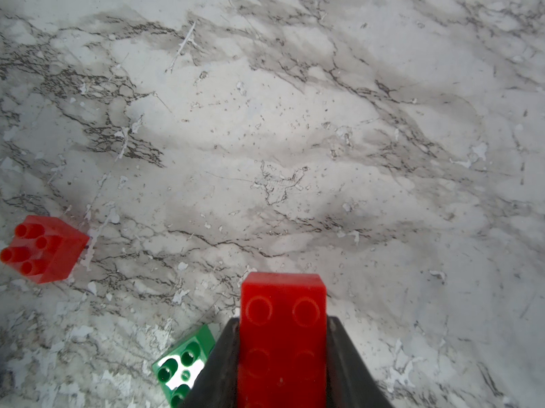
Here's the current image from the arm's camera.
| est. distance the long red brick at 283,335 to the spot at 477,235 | 0.165 meters |
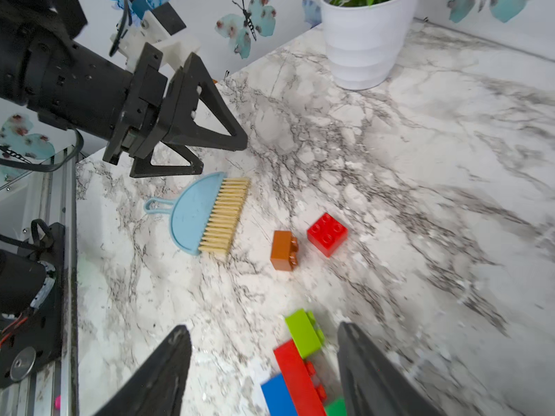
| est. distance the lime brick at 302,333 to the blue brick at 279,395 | 0.045 meters |
